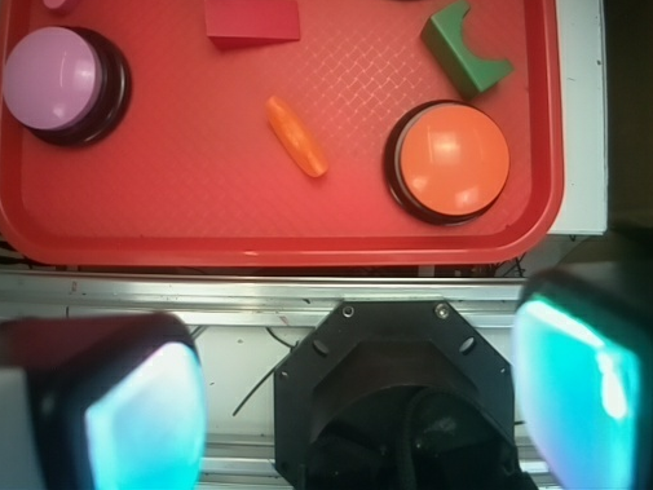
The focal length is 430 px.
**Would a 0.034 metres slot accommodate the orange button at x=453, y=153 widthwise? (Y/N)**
N

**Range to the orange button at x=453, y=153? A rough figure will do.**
around 0.27 metres

